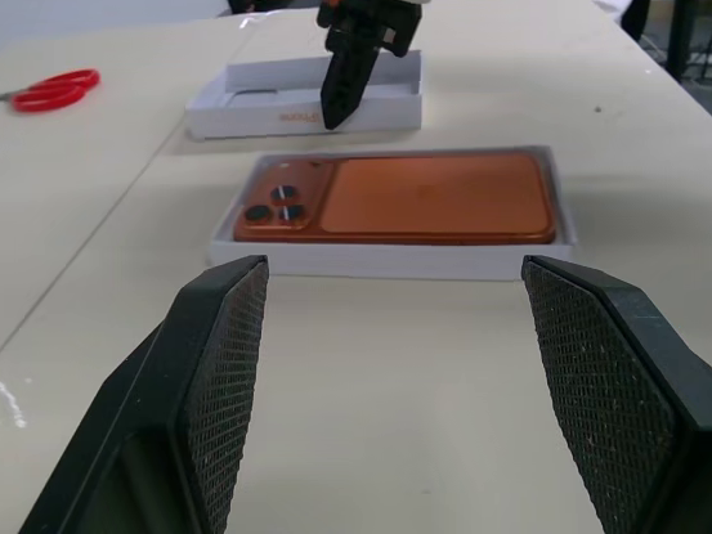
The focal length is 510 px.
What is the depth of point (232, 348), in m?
0.08
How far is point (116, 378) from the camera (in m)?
0.07
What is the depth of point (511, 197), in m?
0.25
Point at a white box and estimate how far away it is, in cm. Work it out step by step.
Position in the image: (388, 259)
Edges: (227, 212), (567, 212)
Apparent size = 567 - 227 = 340 px
True size: about 17.5 cm
Distance = focal length * true size / apparent size = 510 * 17.5 / 340 = 26.2 cm
